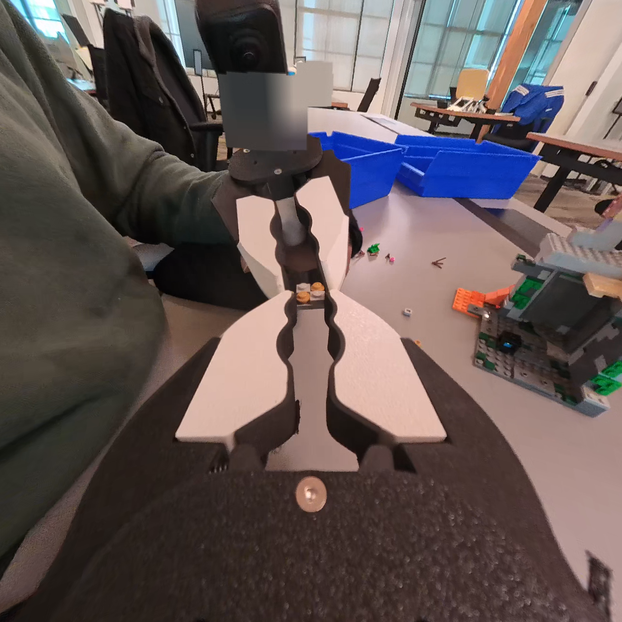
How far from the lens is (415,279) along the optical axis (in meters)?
0.363

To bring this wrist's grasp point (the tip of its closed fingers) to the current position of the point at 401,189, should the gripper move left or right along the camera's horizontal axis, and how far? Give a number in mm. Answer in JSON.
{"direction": "right", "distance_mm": 237}

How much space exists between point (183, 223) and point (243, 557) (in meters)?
0.354

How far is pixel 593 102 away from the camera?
3521 mm

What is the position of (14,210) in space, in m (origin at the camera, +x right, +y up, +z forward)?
(-0.173, 0.059, 0.152)

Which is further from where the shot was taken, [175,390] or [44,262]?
[44,262]

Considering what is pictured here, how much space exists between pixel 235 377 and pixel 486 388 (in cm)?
24.5

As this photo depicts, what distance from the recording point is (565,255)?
237 mm

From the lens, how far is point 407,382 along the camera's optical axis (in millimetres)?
77

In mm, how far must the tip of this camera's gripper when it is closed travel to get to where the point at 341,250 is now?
36

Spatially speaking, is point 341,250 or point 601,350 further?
point 601,350

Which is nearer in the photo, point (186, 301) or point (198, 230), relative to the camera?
point (186, 301)

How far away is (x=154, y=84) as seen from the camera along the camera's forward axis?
1001 millimetres

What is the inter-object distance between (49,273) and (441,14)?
7.853 meters

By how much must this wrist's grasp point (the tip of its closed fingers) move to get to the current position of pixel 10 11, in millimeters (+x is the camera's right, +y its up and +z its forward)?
(-225, 216, 51)

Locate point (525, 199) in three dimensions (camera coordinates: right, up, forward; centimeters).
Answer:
(261.2, 135.8, 317.6)

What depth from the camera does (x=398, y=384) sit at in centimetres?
7.7

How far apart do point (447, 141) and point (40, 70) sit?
87.3 centimetres

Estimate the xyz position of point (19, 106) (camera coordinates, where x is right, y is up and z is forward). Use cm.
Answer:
(-19.6, 13.8, 17.6)

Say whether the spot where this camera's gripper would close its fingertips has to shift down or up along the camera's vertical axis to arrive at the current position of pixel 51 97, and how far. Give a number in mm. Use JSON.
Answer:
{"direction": "up", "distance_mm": 182}

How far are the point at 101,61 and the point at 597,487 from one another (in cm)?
344.2

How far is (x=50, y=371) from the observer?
0.146 metres

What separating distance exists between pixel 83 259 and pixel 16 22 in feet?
0.631

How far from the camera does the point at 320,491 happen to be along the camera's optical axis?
5.1cm

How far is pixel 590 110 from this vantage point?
355.5 cm

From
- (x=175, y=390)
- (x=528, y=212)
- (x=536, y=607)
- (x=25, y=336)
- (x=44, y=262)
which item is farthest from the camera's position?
(x=528, y=212)

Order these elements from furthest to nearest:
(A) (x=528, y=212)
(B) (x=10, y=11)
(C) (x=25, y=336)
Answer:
(A) (x=528, y=212) > (B) (x=10, y=11) > (C) (x=25, y=336)
